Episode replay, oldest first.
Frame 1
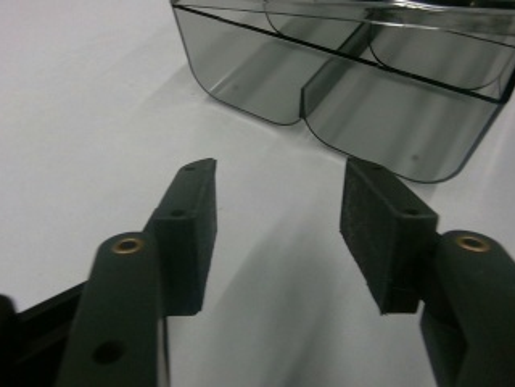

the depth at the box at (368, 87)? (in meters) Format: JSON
{"estimate_m": 0.112}
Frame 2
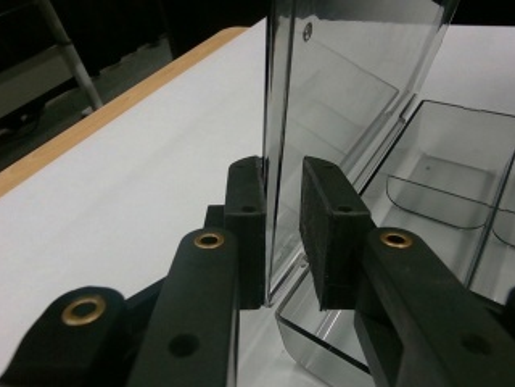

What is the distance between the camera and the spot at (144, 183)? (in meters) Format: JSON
{"estimate_m": 0.292}
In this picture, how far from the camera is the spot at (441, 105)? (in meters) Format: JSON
{"estimate_m": 0.231}
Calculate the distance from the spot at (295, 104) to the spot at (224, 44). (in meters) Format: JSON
{"estimate_m": 0.499}
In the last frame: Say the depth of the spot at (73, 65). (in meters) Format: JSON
{"estimate_m": 1.706}
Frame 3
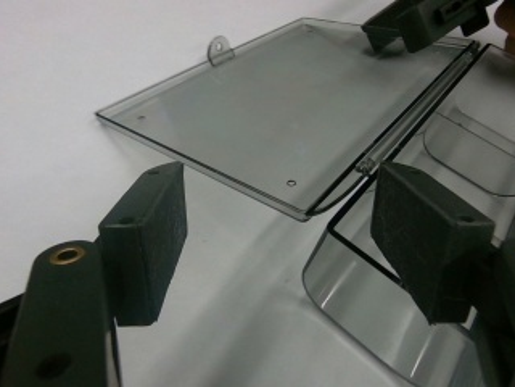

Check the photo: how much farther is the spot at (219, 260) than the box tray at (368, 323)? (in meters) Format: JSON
{"estimate_m": 0.025}
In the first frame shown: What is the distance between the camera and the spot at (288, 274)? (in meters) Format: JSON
{"estimate_m": 0.118}
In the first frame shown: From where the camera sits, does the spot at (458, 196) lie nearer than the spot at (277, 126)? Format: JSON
{"estimate": true}
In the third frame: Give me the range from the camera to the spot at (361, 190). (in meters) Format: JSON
{"estimate_m": 0.101}
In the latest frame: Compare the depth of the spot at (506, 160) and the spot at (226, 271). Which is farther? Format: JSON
{"estimate": "spot at (506, 160)"}
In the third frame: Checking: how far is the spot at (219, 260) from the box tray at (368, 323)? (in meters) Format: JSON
{"estimate_m": 0.060}
